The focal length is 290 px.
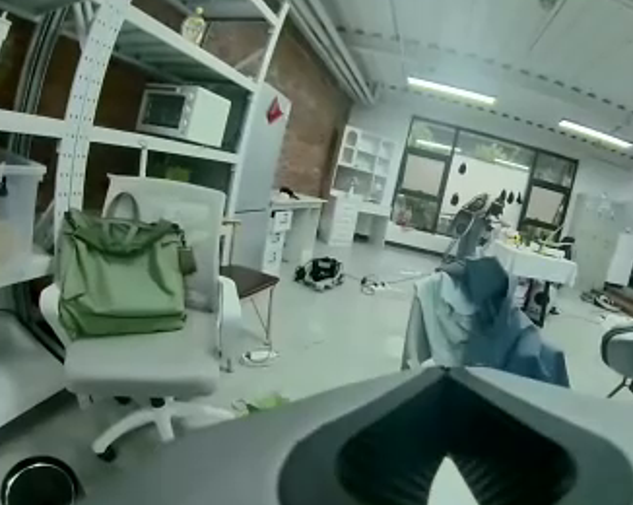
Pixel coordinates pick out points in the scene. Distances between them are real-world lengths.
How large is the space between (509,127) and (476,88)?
2.854 ft

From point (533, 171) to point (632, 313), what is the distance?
258.5 cm

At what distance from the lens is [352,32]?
309.1 cm

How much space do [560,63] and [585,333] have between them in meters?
2.94

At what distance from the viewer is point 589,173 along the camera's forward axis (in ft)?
10.14

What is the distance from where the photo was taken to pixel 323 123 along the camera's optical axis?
161.56 inches

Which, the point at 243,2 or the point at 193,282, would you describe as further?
the point at 243,2

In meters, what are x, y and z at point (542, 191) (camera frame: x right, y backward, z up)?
(3.221, -3.338, 0.882)

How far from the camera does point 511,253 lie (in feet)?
6.99

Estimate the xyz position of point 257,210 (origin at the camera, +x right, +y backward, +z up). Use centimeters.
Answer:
(-42.2, -218.8, 28.8)

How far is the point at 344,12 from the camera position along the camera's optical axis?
2.71 metres

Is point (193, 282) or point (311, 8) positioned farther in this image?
point (311, 8)

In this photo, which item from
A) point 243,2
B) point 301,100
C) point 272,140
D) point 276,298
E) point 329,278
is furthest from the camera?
point 301,100

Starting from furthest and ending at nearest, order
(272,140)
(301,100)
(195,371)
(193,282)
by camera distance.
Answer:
(301,100) > (272,140) > (193,282) > (195,371)

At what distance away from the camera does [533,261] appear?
203.3 cm

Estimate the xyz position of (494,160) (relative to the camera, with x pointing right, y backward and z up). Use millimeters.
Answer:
(2478, -3553, 1350)

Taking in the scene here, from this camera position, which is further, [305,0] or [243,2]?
[305,0]

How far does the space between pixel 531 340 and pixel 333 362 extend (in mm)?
1157

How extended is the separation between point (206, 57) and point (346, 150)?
337.0 centimetres

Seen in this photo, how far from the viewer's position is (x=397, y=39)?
2898 millimetres

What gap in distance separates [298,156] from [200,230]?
281.4cm

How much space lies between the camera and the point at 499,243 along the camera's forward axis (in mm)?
2450

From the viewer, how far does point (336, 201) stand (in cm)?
424.8
